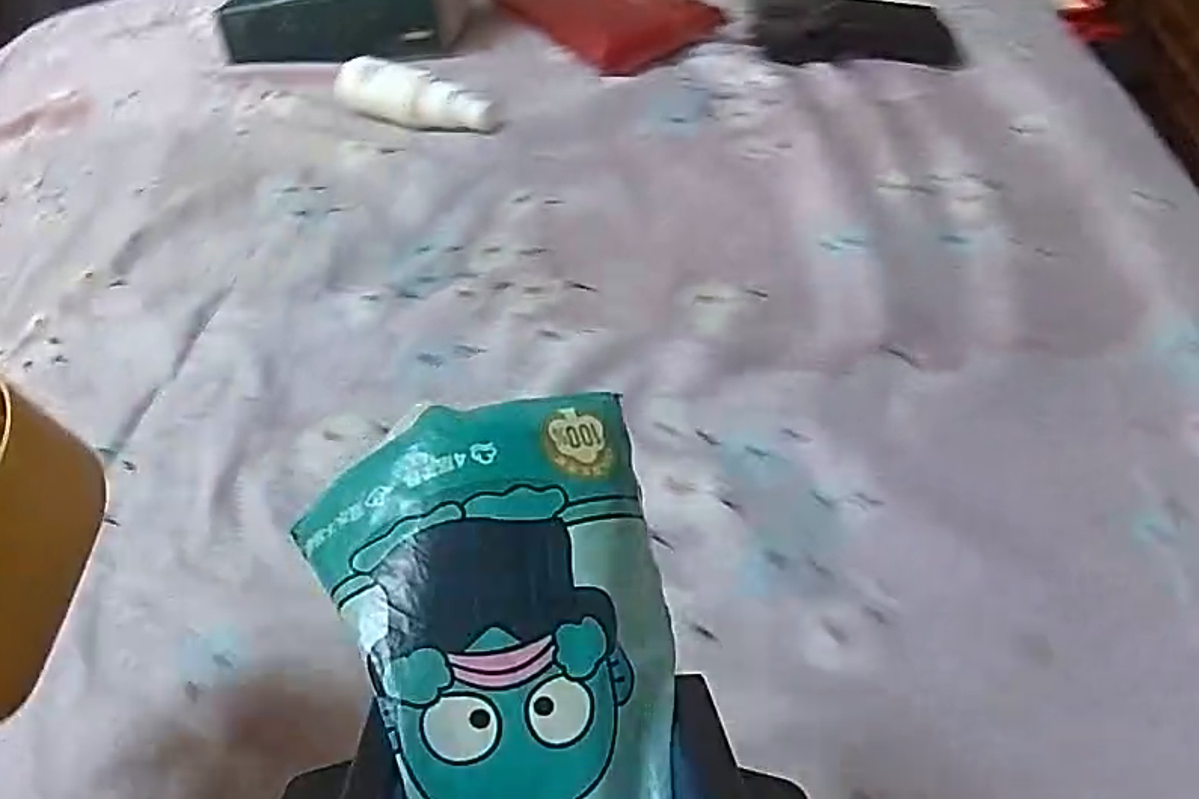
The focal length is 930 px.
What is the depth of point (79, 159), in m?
0.485
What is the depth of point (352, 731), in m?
0.218
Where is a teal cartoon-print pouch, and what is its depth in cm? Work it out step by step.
Location: (513, 712)
Edges: (392, 751), (675, 689)
Size in the image = √((675 - 392)² + (751 - 689)²) = 290 px
Physical size ≈ 3.2 cm
Distance from the camera = focal length × physical size / size in the image = 930 × 3.2 / 290 = 10.3 cm
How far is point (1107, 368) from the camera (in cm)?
26.9
